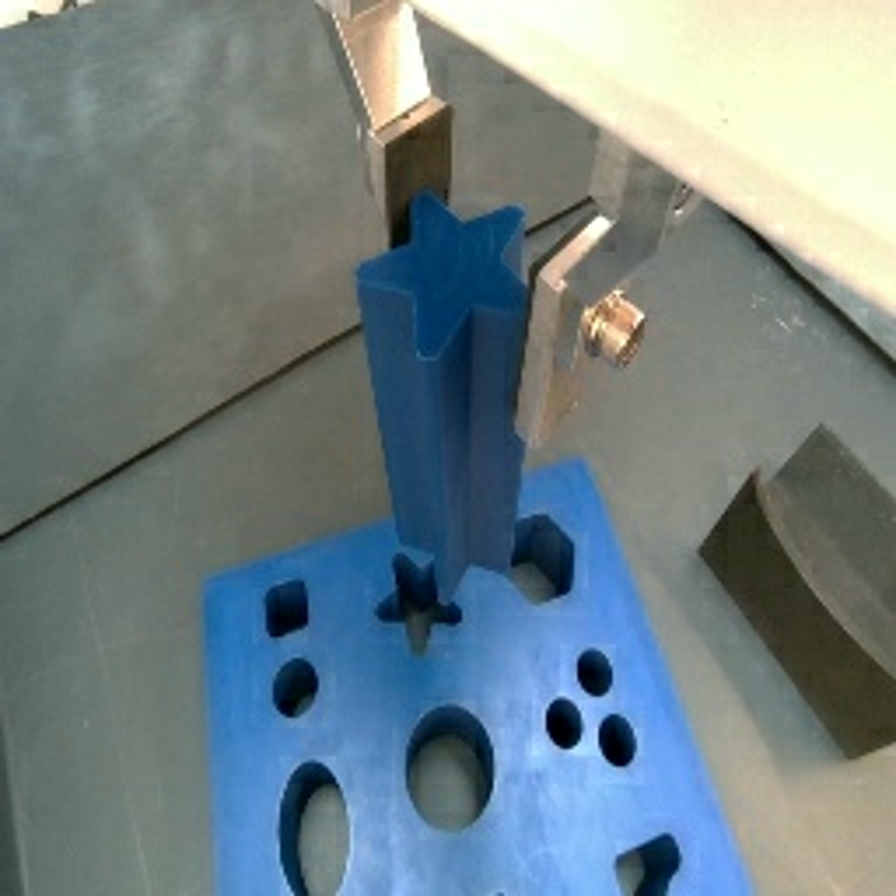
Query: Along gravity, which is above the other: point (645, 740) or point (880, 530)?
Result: point (645, 740)
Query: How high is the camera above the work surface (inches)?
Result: 13.0 inches
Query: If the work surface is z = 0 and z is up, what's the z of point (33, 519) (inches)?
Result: 0.0 inches
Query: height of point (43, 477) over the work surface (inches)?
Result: 0.7 inches
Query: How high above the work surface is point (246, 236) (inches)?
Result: 2.5 inches
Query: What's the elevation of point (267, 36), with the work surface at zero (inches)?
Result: 5.2 inches
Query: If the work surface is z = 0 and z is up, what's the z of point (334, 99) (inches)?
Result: 3.9 inches
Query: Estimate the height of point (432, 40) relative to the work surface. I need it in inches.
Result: 4.3 inches
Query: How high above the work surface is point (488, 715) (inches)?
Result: 2.0 inches
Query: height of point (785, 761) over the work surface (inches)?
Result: 0.0 inches
